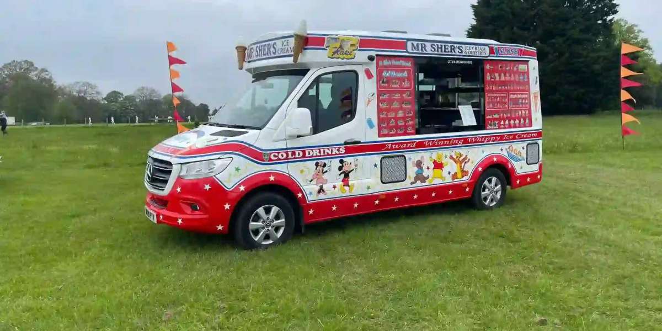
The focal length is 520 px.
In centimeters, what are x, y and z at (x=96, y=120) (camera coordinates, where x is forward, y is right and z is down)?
(3262, -1465, -281)

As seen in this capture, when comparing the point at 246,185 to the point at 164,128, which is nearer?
the point at 246,185

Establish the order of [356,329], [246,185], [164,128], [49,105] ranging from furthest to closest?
[49,105] > [164,128] > [246,185] > [356,329]

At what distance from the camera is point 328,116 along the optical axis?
6.71 metres

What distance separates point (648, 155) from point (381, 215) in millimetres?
12135

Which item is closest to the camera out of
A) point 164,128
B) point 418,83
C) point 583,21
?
point 418,83

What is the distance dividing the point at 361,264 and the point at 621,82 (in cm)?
1527

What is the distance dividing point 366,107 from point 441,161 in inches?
60.5

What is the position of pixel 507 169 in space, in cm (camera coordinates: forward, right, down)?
(859, 291, 6)

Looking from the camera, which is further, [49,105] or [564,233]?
[49,105]

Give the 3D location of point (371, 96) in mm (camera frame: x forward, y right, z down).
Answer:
(7078, 549, -930)

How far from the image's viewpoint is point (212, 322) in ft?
14.4

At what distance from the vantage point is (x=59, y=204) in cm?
899

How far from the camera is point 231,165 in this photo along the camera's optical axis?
5965 millimetres

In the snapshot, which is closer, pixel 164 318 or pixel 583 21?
pixel 164 318

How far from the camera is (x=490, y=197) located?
8562mm

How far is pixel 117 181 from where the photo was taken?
38.7 ft

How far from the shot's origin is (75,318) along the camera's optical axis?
4410mm

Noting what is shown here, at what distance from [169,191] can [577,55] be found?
46.7 meters

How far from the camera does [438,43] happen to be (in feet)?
25.2

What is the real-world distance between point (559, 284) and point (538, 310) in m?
0.71

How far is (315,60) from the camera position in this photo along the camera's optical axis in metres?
6.62

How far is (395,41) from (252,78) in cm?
209
